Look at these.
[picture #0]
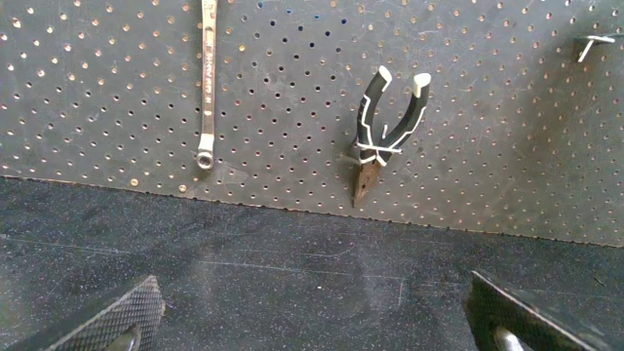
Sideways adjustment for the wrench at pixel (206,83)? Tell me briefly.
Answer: Something like 0.111 m left.
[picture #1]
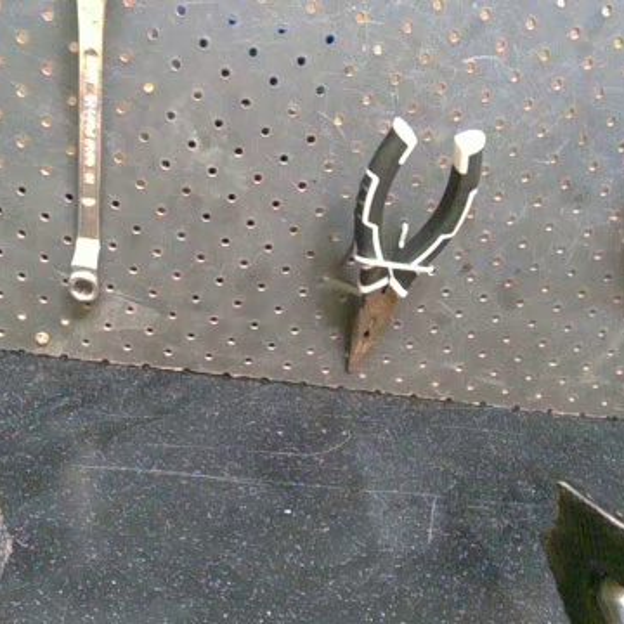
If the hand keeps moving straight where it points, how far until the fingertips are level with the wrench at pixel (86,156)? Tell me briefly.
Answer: Roughly 0.235 m.
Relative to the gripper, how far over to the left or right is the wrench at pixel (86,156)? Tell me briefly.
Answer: Around 0.112 m left.
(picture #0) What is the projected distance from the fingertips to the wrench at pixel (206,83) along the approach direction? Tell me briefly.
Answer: 0.234 m from the fingertips.
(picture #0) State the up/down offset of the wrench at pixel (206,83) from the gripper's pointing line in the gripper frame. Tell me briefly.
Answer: Just 0.019 m up.
